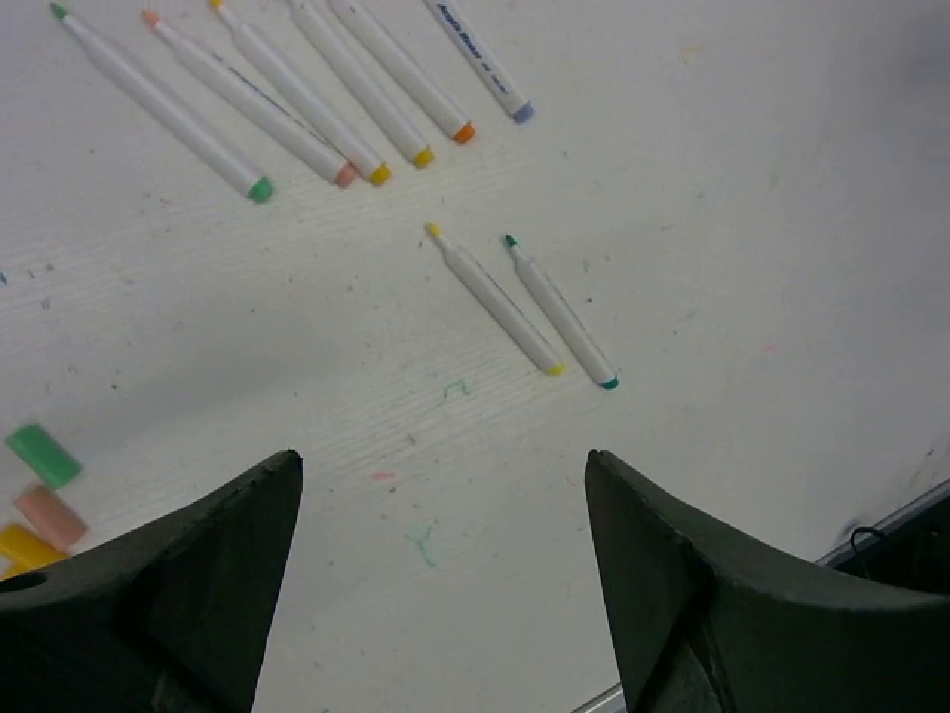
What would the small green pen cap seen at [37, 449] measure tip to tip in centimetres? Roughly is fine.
3 centimeters
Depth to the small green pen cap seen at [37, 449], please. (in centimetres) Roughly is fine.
25 centimeters
